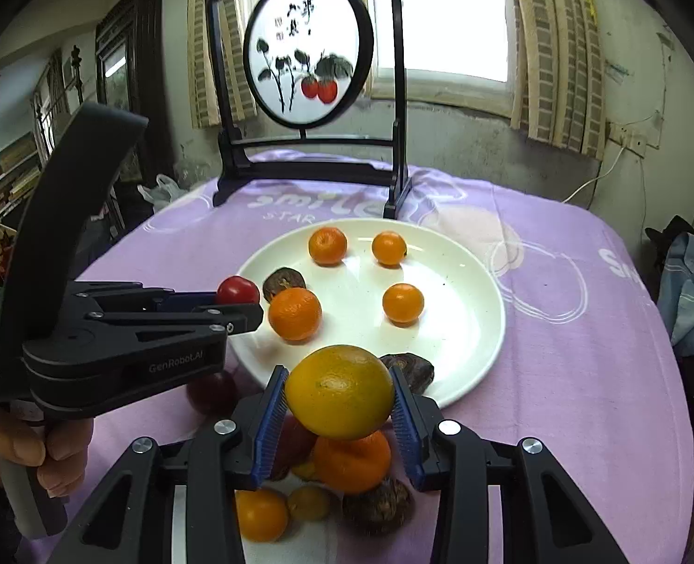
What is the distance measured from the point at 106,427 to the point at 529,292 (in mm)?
458

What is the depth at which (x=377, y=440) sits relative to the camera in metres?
0.14

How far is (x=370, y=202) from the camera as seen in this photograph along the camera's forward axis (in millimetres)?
453

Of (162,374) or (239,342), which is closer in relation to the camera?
(162,374)

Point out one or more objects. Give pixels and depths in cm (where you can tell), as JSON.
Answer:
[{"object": "yellow-orange citrus", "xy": [339, 391], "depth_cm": 8.9}, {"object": "purple tablecloth", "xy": [593, 356]}, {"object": "framed round painting", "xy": [309, 62], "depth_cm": 34.8}]

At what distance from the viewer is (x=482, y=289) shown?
10.25 inches

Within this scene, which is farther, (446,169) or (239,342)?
(446,169)

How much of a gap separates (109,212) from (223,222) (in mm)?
1661

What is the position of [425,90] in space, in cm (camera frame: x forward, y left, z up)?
(82.3, -27.9, 67.9)

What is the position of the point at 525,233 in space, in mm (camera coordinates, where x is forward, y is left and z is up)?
(362, -263, 75)

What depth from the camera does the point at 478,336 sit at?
0.742 feet

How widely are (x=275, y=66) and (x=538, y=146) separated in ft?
2.88

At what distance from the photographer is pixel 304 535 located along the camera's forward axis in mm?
126

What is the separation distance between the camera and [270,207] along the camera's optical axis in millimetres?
451

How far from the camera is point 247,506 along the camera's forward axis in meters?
0.12

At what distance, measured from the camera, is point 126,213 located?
1.43 metres

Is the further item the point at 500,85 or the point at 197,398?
the point at 500,85

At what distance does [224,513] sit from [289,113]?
534 mm
